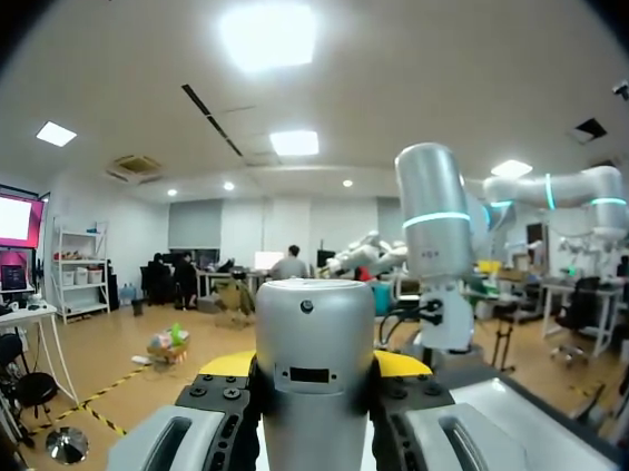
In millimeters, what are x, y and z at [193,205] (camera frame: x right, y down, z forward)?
(-2785, -728, 4901)

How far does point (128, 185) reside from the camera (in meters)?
3.612

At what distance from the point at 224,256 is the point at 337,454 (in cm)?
515.1

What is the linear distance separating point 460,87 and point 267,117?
6.755 feet

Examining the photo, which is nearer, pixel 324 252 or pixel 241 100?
pixel 241 100

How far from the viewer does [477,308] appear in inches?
123.60

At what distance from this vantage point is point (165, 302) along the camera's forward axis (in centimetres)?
419.3

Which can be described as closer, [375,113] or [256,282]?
[375,113]

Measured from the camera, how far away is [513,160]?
2.617 m

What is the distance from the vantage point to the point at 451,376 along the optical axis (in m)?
0.469

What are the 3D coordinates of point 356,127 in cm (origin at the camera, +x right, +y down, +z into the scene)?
(50.6, -132.7, 264.1)

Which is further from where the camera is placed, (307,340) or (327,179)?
(327,179)

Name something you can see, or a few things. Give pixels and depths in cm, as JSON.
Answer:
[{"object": "grey cylindrical probe", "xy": [314, 332], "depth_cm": 7.2}]

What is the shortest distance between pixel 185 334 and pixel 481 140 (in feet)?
14.199

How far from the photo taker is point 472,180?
12.517 feet

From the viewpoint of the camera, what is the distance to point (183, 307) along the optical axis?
163.44 inches

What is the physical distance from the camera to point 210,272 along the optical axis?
4.600m

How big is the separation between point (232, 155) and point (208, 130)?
785 millimetres
